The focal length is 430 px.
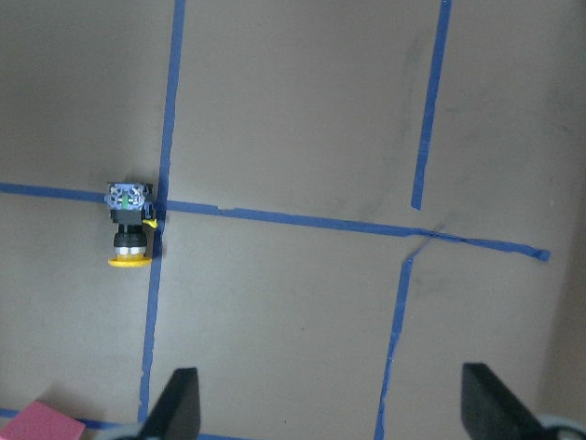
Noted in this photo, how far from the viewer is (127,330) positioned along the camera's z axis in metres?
0.44

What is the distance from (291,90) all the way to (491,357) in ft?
1.09

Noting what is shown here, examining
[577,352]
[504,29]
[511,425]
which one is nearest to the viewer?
[511,425]

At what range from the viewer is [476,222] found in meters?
0.42

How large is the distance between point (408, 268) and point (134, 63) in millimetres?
329

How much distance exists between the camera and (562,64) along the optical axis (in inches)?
15.63

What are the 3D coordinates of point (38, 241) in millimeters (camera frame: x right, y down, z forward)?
(-254, 22, 433)

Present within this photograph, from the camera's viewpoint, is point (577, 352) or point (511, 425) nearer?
point (511, 425)

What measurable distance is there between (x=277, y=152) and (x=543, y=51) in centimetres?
26.7

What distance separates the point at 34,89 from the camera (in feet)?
1.35

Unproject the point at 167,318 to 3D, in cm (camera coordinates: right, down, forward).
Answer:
(-12.7, 10.0, 44.0)

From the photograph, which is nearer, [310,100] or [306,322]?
[310,100]

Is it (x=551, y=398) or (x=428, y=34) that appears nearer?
(x=428, y=34)

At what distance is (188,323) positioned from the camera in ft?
1.44

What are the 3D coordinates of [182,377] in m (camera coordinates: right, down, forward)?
(-0.035, 0.050, 0.138)

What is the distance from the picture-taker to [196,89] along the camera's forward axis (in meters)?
0.41

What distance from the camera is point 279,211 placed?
422 millimetres

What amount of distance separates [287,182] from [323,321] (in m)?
0.14

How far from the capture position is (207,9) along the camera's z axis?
15.73 inches

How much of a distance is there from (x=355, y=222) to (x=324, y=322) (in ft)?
0.35

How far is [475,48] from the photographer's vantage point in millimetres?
397

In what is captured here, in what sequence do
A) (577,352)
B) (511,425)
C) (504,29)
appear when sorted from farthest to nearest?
1. (577,352)
2. (504,29)
3. (511,425)

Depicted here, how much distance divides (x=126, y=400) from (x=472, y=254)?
0.39 metres
